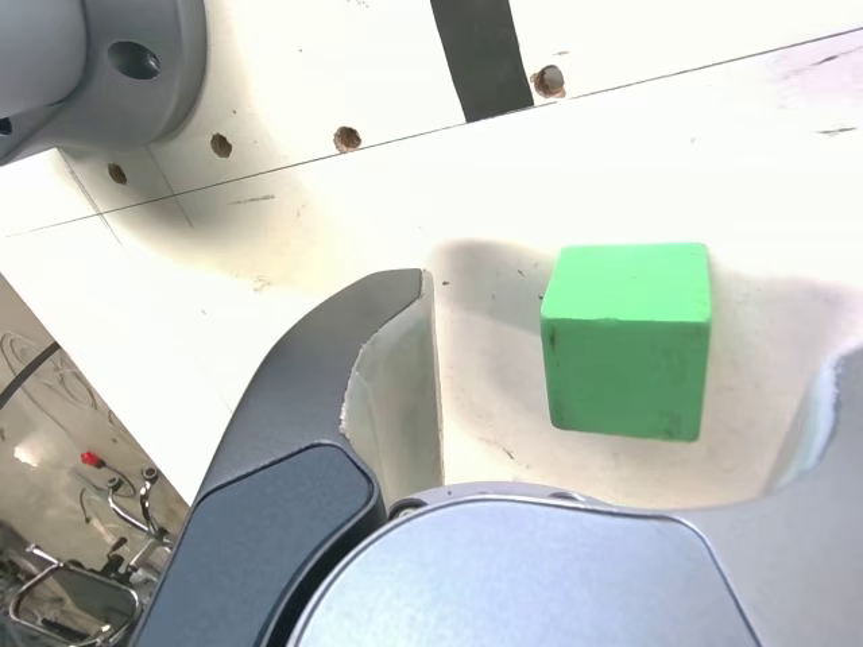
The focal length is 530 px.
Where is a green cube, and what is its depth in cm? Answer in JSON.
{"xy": [626, 344], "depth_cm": 12.8}
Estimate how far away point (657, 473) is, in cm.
20.3
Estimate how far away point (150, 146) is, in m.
0.196
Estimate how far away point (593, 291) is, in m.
0.137
